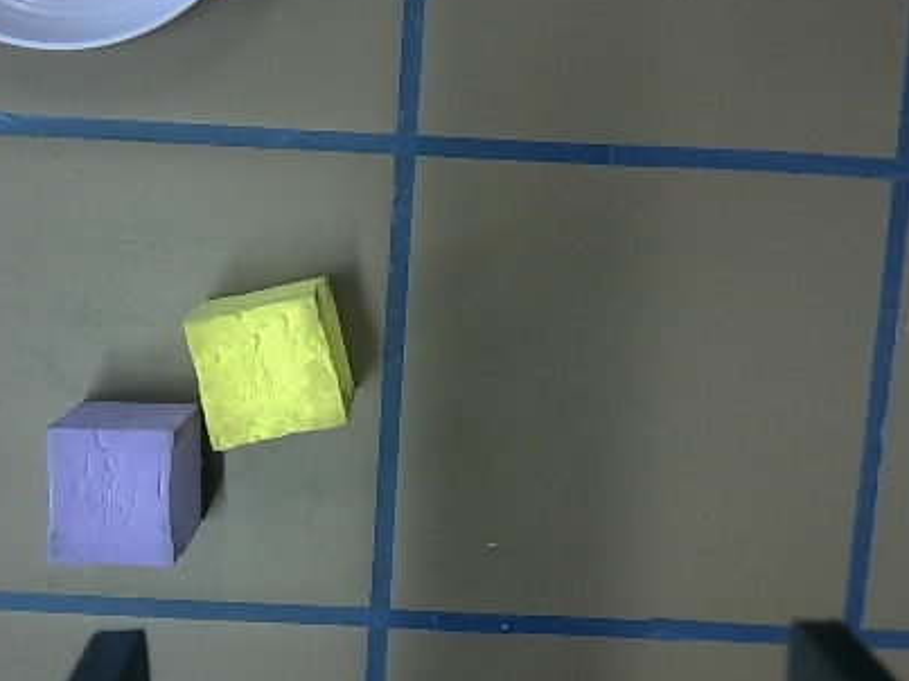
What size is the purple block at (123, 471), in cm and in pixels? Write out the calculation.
Physical span ≈ 7.2 cm
Edges: (121, 562), (126, 404)
Span in the image = √((126 − 121)² + (562 − 404)²) = 158 px
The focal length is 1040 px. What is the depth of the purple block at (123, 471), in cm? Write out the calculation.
Depth = focal length × physical span ÷ span in the image = 1040 × 7.2 ÷ 158 = 47.4 cm
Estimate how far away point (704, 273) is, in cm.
50.8
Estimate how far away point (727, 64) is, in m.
0.50
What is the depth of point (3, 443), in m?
0.52
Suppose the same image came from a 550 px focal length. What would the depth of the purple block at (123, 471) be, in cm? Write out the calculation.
Depth = focal length × physical span ÷ span in the image = 550 × 7.2 ÷ 158 = 25.1 cm
